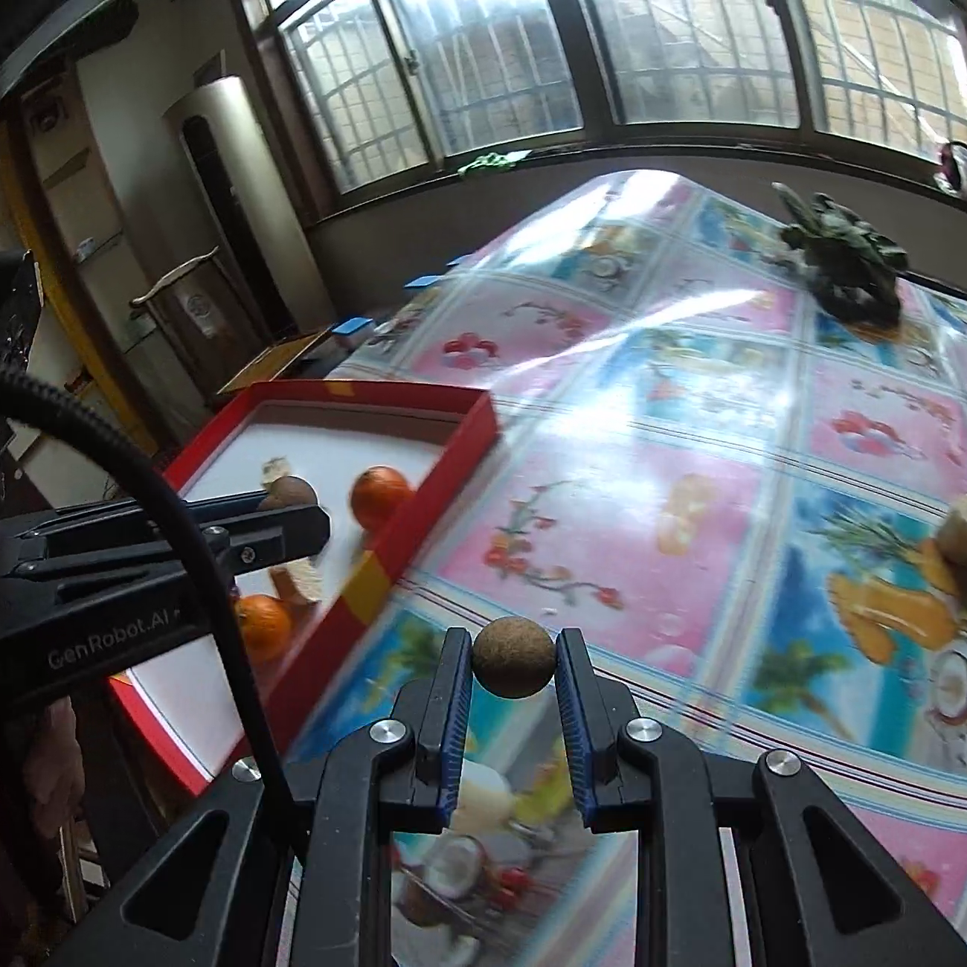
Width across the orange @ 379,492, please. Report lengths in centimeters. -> Side to side, the width of the orange @ 379,492 is about 3 cm.
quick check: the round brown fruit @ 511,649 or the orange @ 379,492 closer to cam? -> Comparing the round brown fruit @ 511,649 and the orange @ 379,492, the smaller distance from the camera belongs to the round brown fruit.
